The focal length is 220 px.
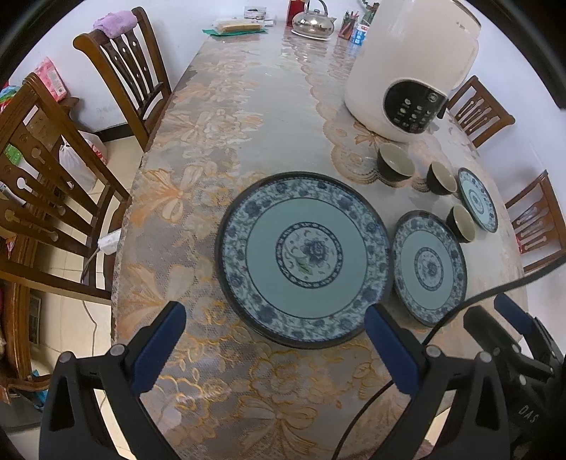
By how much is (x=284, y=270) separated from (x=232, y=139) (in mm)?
184

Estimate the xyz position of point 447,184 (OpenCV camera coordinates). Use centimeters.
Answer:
(28.4, -9.4, 26.0)

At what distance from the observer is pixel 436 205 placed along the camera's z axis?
264 mm

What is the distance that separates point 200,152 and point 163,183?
0.061 meters

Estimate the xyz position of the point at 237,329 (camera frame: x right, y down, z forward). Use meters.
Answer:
(-0.032, 0.078, 0.180)

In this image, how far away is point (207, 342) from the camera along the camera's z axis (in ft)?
0.565

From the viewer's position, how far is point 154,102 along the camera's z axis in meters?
0.782

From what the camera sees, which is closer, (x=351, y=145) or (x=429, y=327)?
(x=429, y=327)

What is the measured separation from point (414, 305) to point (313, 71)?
48.9 centimetres

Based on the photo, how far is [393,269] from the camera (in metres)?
0.195

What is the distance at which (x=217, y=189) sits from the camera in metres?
0.229

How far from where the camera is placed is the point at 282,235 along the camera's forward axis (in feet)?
0.690

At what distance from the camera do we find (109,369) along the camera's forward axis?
5.0 centimetres

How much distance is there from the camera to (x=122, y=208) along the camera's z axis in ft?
1.774

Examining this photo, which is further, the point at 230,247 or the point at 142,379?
the point at 230,247

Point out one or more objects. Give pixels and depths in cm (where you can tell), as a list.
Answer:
- big plate [304, 260]: 20.3 cm
- metal kettle [313, 22]

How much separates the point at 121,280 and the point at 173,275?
0.204ft

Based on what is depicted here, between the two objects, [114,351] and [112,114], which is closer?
[114,351]
